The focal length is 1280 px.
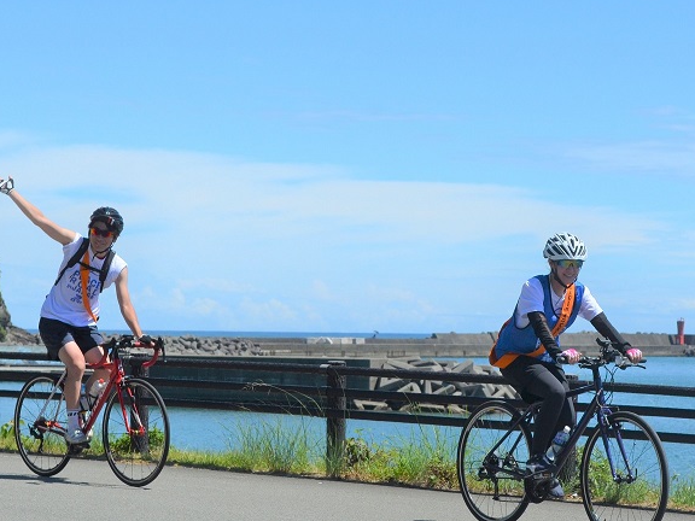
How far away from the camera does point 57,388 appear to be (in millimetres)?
11418

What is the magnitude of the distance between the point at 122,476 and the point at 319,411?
2.69 meters

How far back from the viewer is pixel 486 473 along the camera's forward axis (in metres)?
9.02

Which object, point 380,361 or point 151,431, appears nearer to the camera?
point 151,431

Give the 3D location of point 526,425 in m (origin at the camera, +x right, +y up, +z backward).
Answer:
(1.24, -1.14, -8.86)

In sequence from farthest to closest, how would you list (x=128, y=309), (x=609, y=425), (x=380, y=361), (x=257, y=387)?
(x=380, y=361) → (x=257, y=387) → (x=128, y=309) → (x=609, y=425)

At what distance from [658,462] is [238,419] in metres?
6.68

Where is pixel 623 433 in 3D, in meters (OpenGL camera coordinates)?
(1.81, -1.14, -8.36)

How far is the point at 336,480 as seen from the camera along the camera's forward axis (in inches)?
462

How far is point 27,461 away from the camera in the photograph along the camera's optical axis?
11.5m

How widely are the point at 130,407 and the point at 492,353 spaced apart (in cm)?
346

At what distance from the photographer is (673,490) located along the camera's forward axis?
1093 centimetres

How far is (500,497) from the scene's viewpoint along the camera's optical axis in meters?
8.99

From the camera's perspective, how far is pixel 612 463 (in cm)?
832

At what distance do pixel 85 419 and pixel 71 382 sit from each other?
38 centimetres

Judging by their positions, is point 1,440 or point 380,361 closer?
point 1,440

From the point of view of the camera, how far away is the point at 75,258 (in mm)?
10744

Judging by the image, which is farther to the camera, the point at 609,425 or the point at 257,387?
the point at 257,387

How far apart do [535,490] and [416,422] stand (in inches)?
138

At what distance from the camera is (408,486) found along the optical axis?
11.3 metres

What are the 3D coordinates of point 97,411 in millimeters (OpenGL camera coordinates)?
(-2150, -1301, -11005)

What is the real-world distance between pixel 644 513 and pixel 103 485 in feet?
15.7

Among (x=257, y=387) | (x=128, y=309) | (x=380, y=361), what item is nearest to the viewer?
(x=128, y=309)
